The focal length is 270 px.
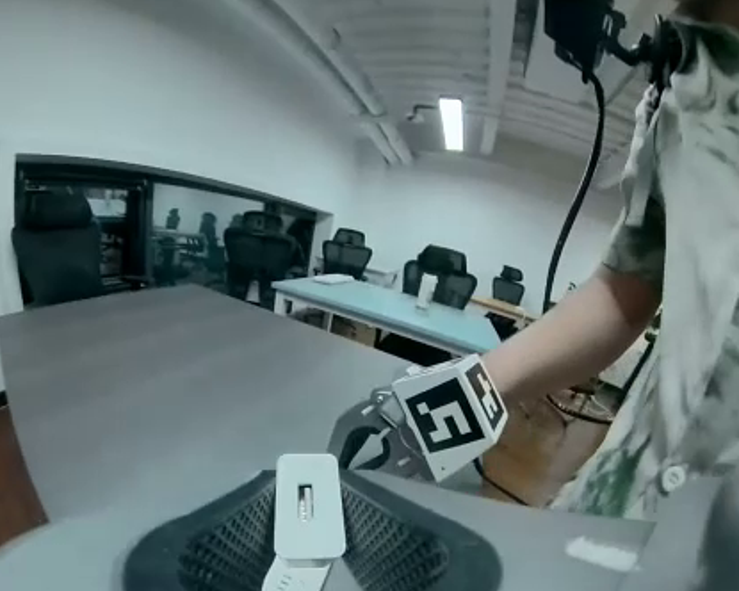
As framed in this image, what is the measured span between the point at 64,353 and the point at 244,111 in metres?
2.240

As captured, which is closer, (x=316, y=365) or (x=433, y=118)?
(x=316, y=365)

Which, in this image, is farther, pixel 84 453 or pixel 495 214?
pixel 495 214

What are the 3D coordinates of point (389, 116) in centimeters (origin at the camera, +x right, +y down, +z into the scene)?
(26.4, -180.5, 260.6)

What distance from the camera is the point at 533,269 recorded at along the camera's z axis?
143.03 inches

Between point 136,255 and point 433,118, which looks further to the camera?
point 433,118

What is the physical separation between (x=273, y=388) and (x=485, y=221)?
3946 millimetres

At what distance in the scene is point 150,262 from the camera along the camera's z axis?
1517 millimetres

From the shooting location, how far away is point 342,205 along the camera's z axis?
392.0cm

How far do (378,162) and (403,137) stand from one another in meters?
0.672

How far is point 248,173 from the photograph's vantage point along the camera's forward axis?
207.9 centimetres

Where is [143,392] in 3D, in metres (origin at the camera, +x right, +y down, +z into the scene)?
(-0.374, 0.154, 0.326)

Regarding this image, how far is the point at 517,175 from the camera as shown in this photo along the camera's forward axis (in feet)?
11.763

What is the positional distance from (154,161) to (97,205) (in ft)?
1.505

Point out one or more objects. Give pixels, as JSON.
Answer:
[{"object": "small white rectangular plastic charger", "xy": [310, 506]}]

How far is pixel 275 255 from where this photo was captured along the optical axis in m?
1.744

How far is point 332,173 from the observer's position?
3398mm

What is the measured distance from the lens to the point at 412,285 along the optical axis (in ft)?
6.385
